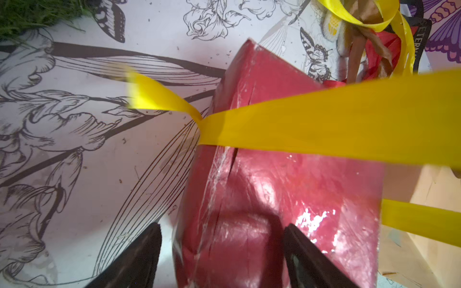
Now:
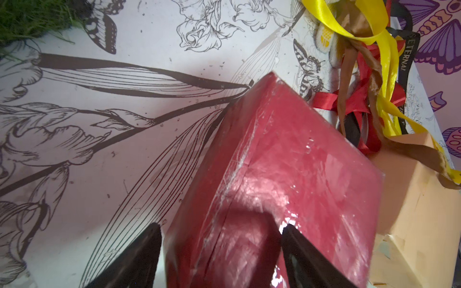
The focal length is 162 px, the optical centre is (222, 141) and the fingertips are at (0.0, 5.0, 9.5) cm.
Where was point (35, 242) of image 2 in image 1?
[52, 223]
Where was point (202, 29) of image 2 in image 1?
[209, 18]
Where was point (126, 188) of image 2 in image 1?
[137, 174]
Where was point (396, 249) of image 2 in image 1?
[407, 237]
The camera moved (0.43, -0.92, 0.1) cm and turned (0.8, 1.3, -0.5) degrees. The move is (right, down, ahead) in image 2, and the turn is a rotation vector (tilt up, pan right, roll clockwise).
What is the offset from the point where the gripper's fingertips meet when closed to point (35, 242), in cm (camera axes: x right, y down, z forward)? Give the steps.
Match in image 1: (52, 223)
Lens distortion: small, but non-square pixels can throw off triangulation
Depth by eye: about 10.9 cm
Right of the camera: about -12.7 cm
Down from the camera: about 6.4 cm
Offset = (right, down, depth) - fingertips = (-12.7, 6.4, 10.9) - (0.0, 5.0, 9.5) = (-12.7, 1.4, 1.4) cm
If I closed now, would that point be between the fingertips? no
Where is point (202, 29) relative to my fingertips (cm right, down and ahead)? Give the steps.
Match in image 1: (209, 18)
Lens distortion: small
Corrected for the turn = (209, 18) rotated by (-0.8, -1.3, 0.5) degrees = (207, 21)
Shift in y = 21 - 29 = -8 px, too small to triangulate
Depth by eye: about 17.7 cm
Right of the camera: about -2.2 cm
Down from the camera: about -11.4 cm
Offset = (right, down, depth) - fingertips = (-2.2, -11.4, 17.7) - (0.0, 5.0, 9.5) = (-2.2, -16.4, 8.2) cm
If I closed now, would that point be between the fingertips? no
